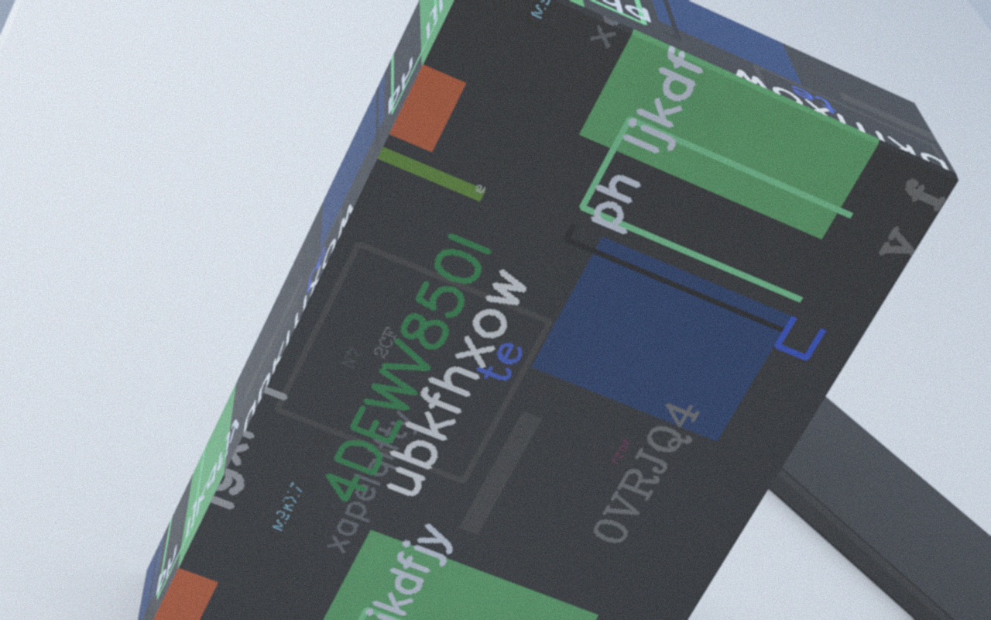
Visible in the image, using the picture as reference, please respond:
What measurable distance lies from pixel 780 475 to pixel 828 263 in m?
0.254

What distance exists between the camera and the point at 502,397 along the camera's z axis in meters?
0.411

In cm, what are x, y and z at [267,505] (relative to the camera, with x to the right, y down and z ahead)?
(-4.5, 3.8, 41.9)

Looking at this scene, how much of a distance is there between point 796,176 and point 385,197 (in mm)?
76

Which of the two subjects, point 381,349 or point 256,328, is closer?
point 381,349

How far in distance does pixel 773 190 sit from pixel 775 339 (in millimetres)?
31

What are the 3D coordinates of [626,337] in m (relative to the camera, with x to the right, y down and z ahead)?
(0.025, 0.005, 0.406)

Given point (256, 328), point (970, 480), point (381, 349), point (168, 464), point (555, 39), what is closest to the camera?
point (555, 39)

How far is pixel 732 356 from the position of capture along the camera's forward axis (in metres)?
0.409

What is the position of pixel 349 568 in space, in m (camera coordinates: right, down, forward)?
(-0.029, 0.052, 0.427)

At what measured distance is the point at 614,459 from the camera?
418 millimetres

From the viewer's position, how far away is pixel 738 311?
0.404 meters

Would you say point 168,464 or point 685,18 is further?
point 168,464

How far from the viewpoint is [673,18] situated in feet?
1.302

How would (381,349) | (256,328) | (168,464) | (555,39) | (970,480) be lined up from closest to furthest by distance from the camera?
(555,39) < (381,349) < (168,464) < (256,328) < (970,480)

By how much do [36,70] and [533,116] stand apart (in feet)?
1.070

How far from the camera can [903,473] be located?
0.687 m

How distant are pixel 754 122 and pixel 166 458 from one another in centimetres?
19.2

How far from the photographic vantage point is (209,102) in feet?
2.333

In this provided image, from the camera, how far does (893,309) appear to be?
2.774 feet

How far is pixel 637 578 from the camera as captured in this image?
0.431 metres

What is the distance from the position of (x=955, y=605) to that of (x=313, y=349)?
0.938 ft
